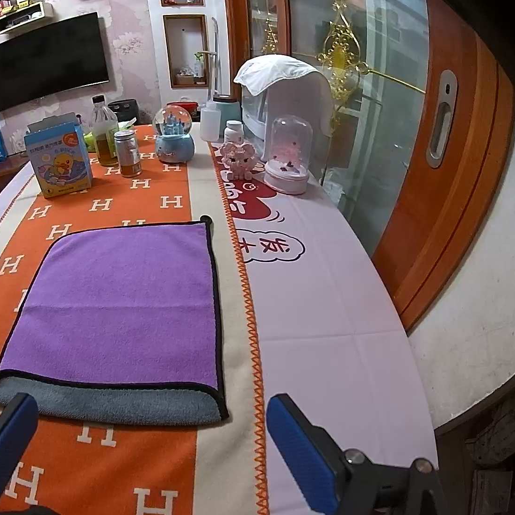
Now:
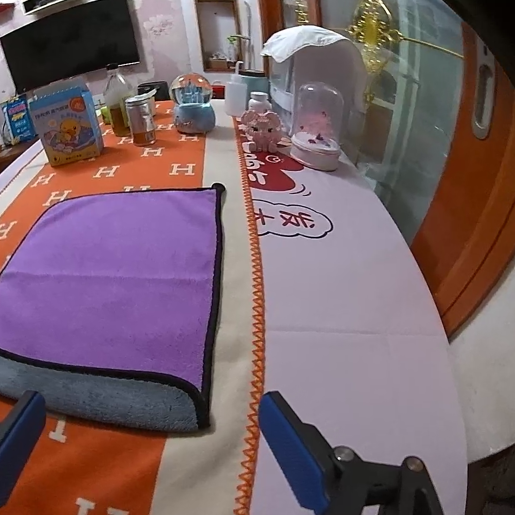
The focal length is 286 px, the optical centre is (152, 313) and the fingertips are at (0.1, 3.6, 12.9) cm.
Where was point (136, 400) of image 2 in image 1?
[171, 404]
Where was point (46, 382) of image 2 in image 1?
[92, 400]
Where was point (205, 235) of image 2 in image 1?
[202, 266]
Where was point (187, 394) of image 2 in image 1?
[209, 395]
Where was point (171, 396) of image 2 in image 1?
[197, 397]
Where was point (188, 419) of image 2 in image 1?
[212, 413]
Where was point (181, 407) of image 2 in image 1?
[206, 405]
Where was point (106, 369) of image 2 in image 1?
[141, 383]
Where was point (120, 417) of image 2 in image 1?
[160, 419]
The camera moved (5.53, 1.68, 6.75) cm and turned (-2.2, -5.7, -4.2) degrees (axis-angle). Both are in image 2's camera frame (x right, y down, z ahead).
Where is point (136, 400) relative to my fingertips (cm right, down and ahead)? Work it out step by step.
In image 1: (171, 404)
Lens distortion: small
Corrected for the turn = (171, 404) rotated by (2.2, 5.7, 4.2) degrees = (193, 395)
Disparity in x = 193 − 136 = 57 px
Pixels from centre = 193 − 152 = 41 px
Depth = (focal length × move right − pixels from centre × move ahead) ÷ disparity = (286 × 5.53 − 41 × 6.75) ÷ 57 = (1581.58 − 276.75) ÷ 57 = 1304.83 ÷ 57 = 22.9 cm
Right of the camera ≈ -1.3 cm
Down from the camera ≈ 7.2 cm
Offset = (right, down, depth) − fingertips = (-1.3, 7.2, 22.9) − (0.1, 3.6, 12.9) = (-1.4, 3.6, 10.0) cm
Would the fingertips close on that exact spot? no
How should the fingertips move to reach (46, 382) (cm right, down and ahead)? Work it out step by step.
In image 1: (92, 400)
Lens distortion: small
Corrected for the turn = (92, 400) rotated by (2.2, 5.7, 4.2) degrees = (116, 383)
Disparity in x = 116 − 46 = 70 px
Pixels from centre = 116 − 152 = -36 px
Depth = (focal length × move right − pixels from centre × move ahead) ÷ disparity = (286 × 5.53 − (-36) × 6.75) ÷ 70 = (1581.58 − (-243)) ÷ 70 = 1824.58 ÷ 70 = 26.1 cm
Right of the camera ≈ -10.3 cm
Down from the camera ≈ 6.7 cm
Offset = (right, down, depth) − fingertips = (-10.3, 6.7, 26.1) − (0.1, 3.6, 12.9) = (-10.4, 3.1, 13.2) cm
Would the fingertips close on that exact spot? no
